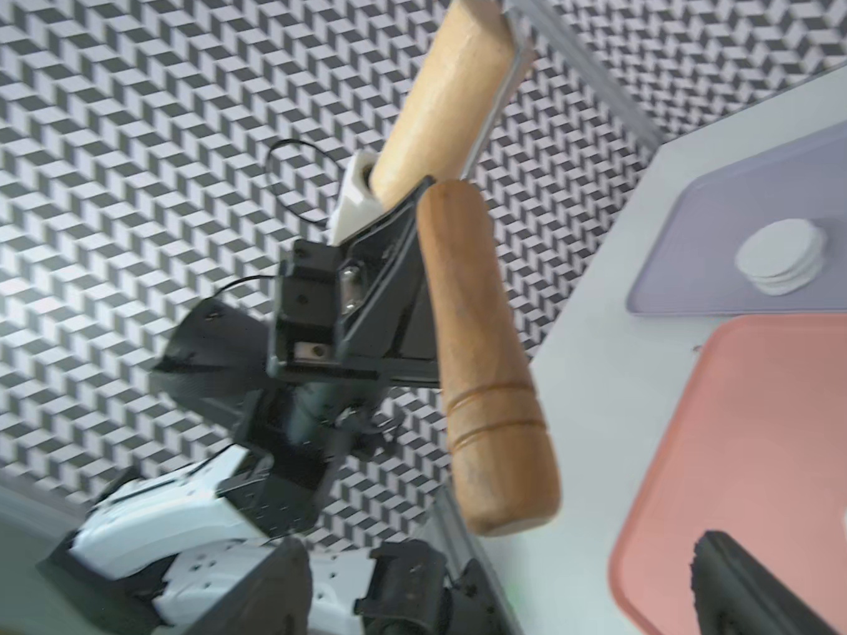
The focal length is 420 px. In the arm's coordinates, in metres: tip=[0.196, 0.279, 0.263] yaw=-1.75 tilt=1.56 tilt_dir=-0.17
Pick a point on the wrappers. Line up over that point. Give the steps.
Wrappers: pixel (782, 256)
Spot straight below the gripper: below the picture
Error right in the picture ≈ 0.144 m
Error up in the picture ≈ 0.294 m
Picture right, in the arm's axes = (cos(yaw), sin(yaw)) = (cos(-1.75), sin(-1.75)) = (-0.178, -0.984)
Picture up, in the arm's axes = (-sin(yaw), cos(yaw)) = (0.984, -0.178)
Move = error right × picture right + error up × picture up = 0.144 × (-0.178, -0.984) + 0.294 × (0.984, -0.178) = (0.264, -0.194) m
New position = tip + move = (0.196, 0.279) + (0.264, -0.194) = (0.460, 0.085) m
Distance to move = √(0.264² + (-0.194)²) = 0.328 m
Lined up before the move (within 0.02 m)? 0.328 ≥ 0.02, so no
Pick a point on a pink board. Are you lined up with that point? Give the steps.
Pink board: pixel (817, 438)
Spot straight below the gripper: below the picture
Error right in the picture ≈ 0.063 m
Error up in the picture ≈ 0.169 m
Picture right, in the arm's axes = (cos(yaw), sin(yaw)) = (cos(-1.75), sin(-1.75)) = (-0.178, -0.984)
Picture up, in the arm's axes = (-sin(yaw), cos(yaw)) = (0.984, -0.178)
Move = error right × picture right + error up × picture up = 0.063 × (-0.178, -0.984) + 0.169 × (0.984, -0.178) = (0.155, -0.092) m
New position = tip + move = (0.196, 0.279) + (0.155, -0.092) = (0.351, 0.187) m
Distance to move = √(0.155² + (-0.092)²) = 0.180 m
Lined up (within 0.02 m)? 0.180 ≥ 0.02, so no
